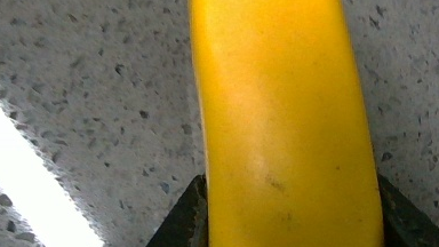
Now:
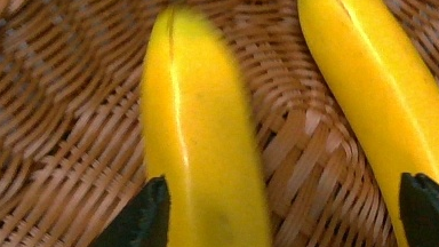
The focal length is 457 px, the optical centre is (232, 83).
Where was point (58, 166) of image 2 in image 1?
out of view
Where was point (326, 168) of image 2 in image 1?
out of view
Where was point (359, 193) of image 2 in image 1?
out of view
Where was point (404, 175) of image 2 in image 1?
on the gripper
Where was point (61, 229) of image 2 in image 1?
out of view
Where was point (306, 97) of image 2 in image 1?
out of view
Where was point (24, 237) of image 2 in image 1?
out of view
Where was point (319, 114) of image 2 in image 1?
out of view
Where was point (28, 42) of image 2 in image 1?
out of view
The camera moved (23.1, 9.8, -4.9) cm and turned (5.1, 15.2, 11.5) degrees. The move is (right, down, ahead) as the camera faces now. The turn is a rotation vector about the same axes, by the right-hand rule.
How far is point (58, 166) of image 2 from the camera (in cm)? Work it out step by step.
Same point in image 1: out of view, so can't triangulate
Depth by eye ≈ 17.8 cm
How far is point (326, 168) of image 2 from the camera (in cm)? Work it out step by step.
Same point in image 1: out of view, so can't triangulate
Depth by eye ≈ 21.0 cm
